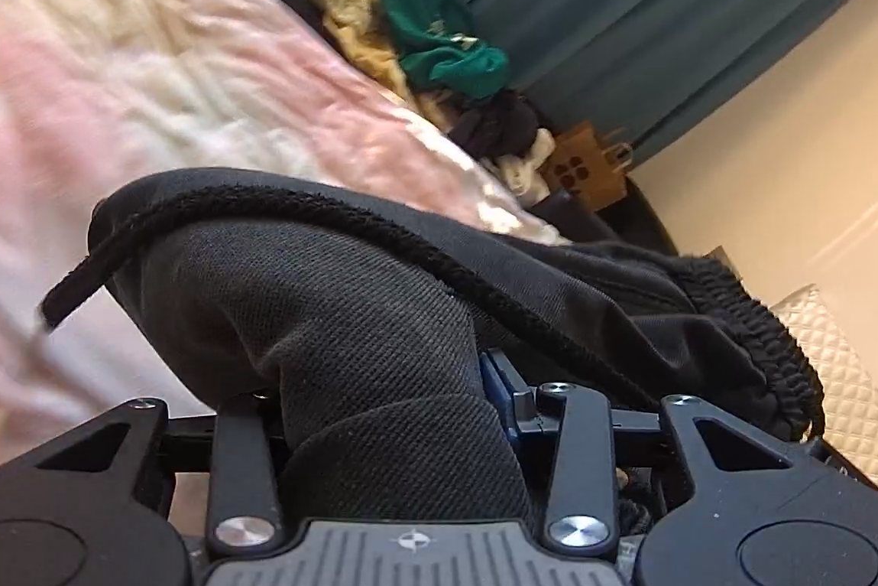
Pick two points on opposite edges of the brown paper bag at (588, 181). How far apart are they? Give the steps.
Actual size ~ 31.6 cm
Edge pixels: (555, 135), (607, 207)
Apparent size = sqrt((607 - 555)**2 + (207 - 135)**2) = 89 px
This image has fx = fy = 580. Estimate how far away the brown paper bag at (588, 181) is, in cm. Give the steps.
Distance from the camera = focal length * actual size / apparent size = 580 * 31.6 / 89 = 205.9 cm
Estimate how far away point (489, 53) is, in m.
1.530
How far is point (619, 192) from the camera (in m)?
1.934
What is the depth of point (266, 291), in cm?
10.1
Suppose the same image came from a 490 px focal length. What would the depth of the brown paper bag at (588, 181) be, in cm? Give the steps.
Distance from the camera = focal length * actual size / apparent size = 490 * 31.6 / 89 = 174.0 cm
